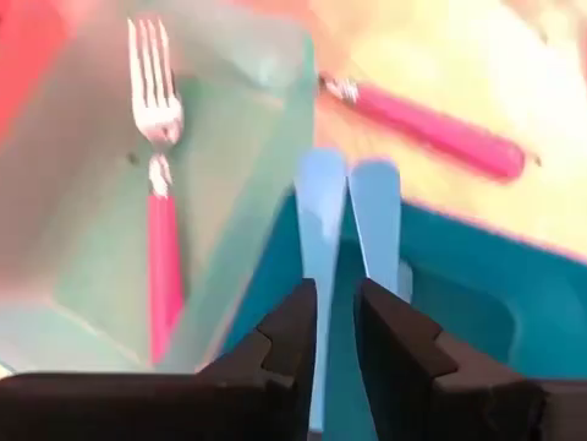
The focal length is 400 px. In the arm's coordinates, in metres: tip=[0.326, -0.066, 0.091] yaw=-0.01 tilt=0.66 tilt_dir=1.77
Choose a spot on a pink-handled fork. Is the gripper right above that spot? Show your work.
Pink-handled fork: at (158, 233)
Spot straight below the gripper: (347, 317)
Offset right in the picture ≈ -0.099 m
Offset up in the picture ≈ 0.044 m
Picture right, in the arm's axes = (cos(yaw), sin(yaw)) = (cos(-0.01), sin(-0.01)) = (1.000, -0.010)
Picture up, in the arm's axes = (-sin(yaw), cos(yaw)) = (0.010, 1.000)
Move = offset right * picture right + offset up * picture up = -0.099 * (1.000, -0.010) + 0.044 * (0.010, 1.000) = (-0.099, 0.045) m
Target = tip + move = (0.326, -0.066) + (-0.099, 0.045) = (0.227, -0.021) m
Distance to move = sqrt((-0.099)^2 + 0.045^2) = 0.109 m
Lined up (within 0.02 m)? 0.109 >= 0.02, so no
